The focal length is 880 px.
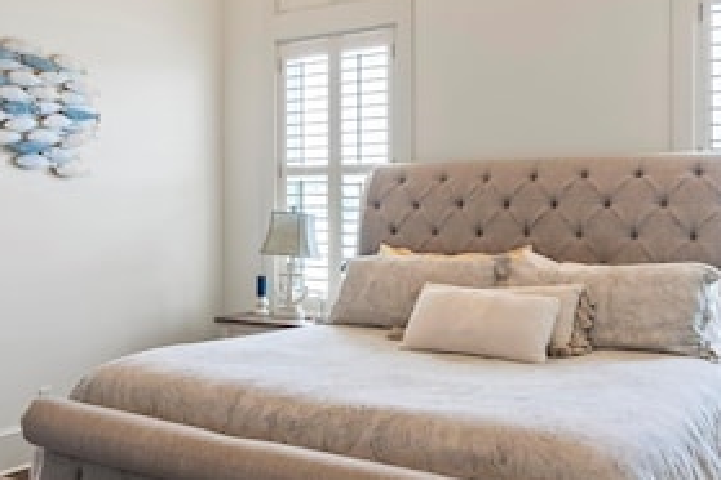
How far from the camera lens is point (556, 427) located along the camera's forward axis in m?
2.29

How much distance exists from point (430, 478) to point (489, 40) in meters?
3.06

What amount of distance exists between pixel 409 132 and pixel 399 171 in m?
0.29

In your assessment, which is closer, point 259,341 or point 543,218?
point 259,341

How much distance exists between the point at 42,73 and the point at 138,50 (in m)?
0.77

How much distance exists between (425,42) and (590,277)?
174 cm

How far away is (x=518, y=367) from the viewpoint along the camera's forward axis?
10.5ft

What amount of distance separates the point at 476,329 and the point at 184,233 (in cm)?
245

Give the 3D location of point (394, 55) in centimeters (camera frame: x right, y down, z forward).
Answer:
(17, -104, 500)

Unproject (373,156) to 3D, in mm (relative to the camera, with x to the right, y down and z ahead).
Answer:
(57, -490, 5137)

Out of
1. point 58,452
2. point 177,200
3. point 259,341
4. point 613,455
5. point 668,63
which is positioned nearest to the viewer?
point 613,455

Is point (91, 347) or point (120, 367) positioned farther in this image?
point (91, 347)

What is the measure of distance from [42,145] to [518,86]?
8.04 ft

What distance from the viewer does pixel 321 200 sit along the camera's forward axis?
5.29 metres

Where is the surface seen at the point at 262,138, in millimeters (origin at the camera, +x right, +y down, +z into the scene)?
(-630, -646, 5483)

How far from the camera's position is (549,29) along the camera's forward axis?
180 inches

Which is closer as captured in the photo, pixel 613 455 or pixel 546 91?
pixel 613 455

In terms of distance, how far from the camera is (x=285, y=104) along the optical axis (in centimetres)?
543

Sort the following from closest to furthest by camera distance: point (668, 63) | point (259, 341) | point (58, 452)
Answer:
point (58, 452) < point (259, 341) < point (668, 63)

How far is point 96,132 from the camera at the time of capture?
462cm

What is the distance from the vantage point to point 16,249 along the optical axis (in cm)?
418

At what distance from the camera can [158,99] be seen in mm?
5081

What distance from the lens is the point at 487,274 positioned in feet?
12.9
